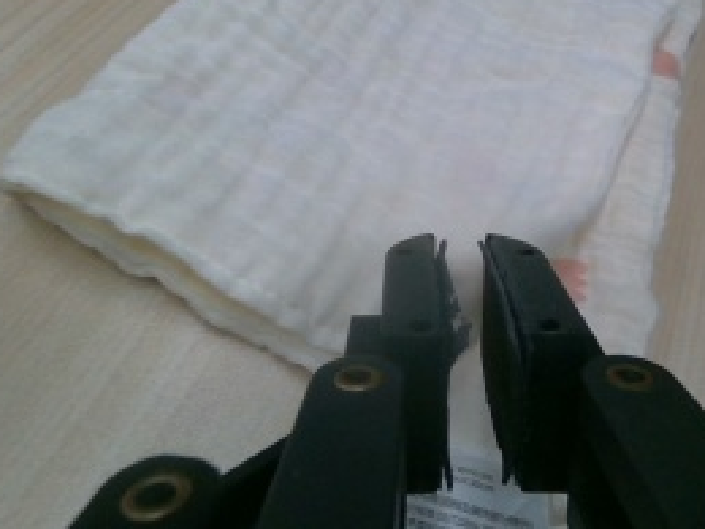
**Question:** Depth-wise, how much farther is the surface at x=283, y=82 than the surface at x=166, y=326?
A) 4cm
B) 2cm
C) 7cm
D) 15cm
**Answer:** A)

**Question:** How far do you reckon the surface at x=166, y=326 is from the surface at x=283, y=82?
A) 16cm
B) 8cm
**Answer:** B)

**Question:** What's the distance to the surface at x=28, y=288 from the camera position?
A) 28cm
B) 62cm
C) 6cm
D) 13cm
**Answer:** D)

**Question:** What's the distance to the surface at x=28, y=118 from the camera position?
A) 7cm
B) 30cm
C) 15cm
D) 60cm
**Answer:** C)

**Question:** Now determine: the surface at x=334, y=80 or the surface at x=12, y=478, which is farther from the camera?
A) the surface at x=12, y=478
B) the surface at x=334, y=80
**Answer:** B)

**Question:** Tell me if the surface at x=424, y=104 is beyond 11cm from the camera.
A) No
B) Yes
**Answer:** B)

